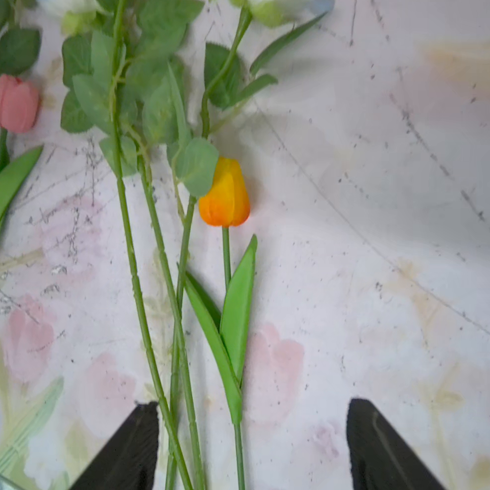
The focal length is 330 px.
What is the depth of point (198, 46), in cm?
26.1
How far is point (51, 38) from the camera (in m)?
0.306
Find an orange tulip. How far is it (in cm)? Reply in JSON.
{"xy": [224, 194], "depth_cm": 22.0}
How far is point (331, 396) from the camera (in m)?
0.226
